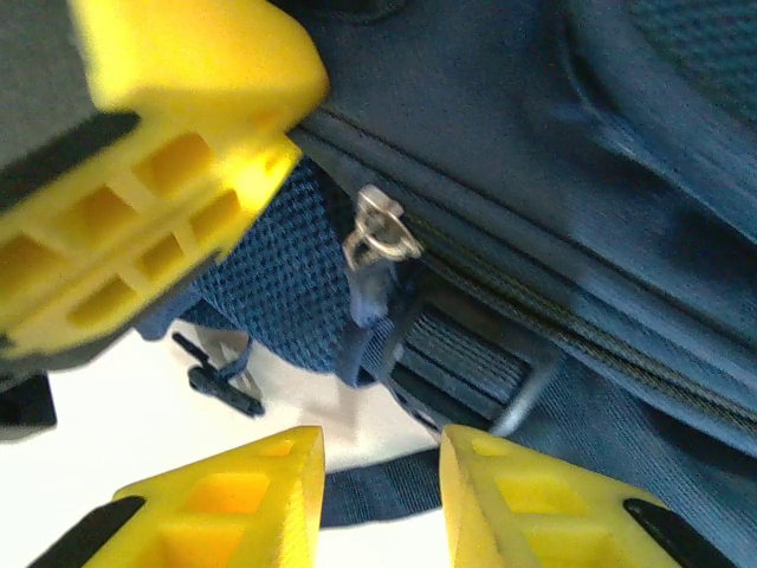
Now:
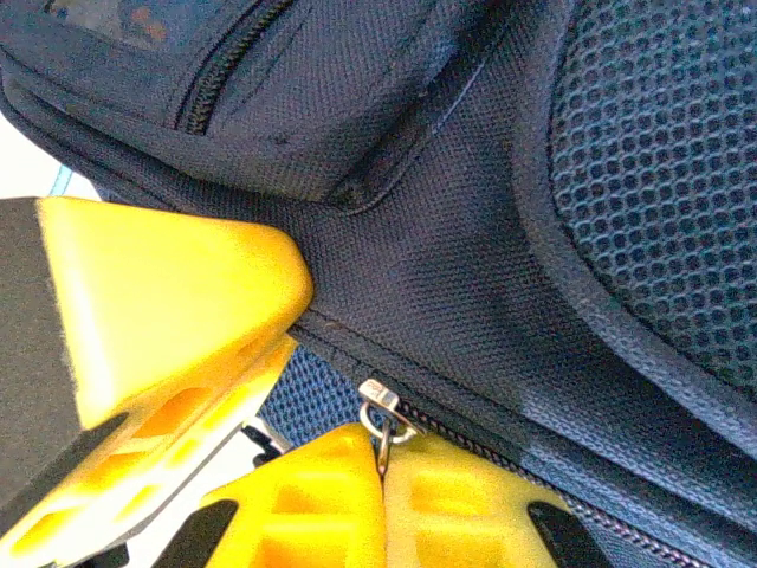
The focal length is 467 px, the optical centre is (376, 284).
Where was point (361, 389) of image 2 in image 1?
[362, 195]
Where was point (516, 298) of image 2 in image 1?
[535, 103]
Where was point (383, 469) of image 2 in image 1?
moved
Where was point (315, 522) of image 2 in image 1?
on the gripper
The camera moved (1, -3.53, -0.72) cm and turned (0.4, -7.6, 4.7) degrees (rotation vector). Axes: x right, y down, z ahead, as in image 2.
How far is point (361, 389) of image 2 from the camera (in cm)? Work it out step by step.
Match in image 1: (362, 195)
Lens distortion: small
Without the rotation = (362, 195) rotated by (-0.4, 7.6, -4.7) degrees = (417, 197)
Disparity in y = 197 - 389 = -192 px
Pixels from centre = 197 - 284 = -87 px
Depth = (focal length * move down - pixels from centre * move ahead) / disparity = (467 * (-3.53) - (-87) * (-0.72)) / (-192) = (-1648.51 - 62.64) / (-192) = -1711.15 / (-192) = 8.9 cm
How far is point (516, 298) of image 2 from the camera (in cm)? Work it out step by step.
Match in image 1: (535, 103)
Lens distortion: small
Without the rotation = (535, 103) rotated by (-0.4, 7.6, -4.7) degrees = (591, 81)
Disparity in y = 81 - 298 = -217 px
Pixels from centre = 81 - 284 = -203 px
Depth = (focal length * move down - pixels from centre * move ahead) / disparity = (467 * (-3.53) - (-203) * (-0.72)) / (-217) = (-1648.51 - 146.16) / (-217) = -1794.67 / (-217) = 8.3 cm
